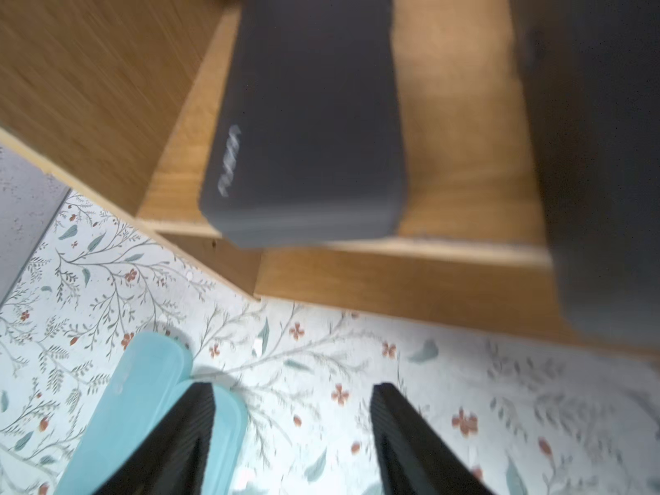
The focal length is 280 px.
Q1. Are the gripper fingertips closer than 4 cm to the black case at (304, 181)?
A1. No

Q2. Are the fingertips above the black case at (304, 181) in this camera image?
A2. No

